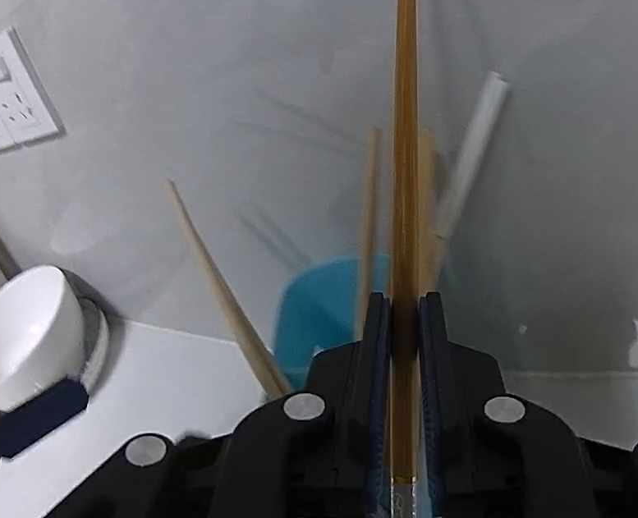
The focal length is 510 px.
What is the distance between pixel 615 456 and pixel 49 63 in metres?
0.364

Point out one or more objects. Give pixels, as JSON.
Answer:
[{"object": "darker brown chopstick", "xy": [405, 112]}]

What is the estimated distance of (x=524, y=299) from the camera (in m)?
0.277

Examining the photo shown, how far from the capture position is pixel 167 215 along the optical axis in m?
0.357

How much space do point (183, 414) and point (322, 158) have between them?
0.282 metres

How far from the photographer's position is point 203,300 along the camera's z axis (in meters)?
0.428

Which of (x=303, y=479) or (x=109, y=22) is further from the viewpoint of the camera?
(x=109, y=22)

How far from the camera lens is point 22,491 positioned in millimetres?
416

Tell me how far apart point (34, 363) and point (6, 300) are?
161 millimetres

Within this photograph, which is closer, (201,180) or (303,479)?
(303,479)

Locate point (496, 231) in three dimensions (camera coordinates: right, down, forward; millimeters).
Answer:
(90, -13, 248)

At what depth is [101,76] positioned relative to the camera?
11.12 inches

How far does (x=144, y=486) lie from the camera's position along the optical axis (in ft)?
0.227

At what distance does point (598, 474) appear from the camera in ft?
0.226

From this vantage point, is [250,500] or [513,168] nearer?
[250,500]

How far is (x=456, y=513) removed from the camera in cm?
7.2

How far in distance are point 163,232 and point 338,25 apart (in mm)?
233

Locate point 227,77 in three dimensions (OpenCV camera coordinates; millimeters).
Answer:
(-49, -90, 244)
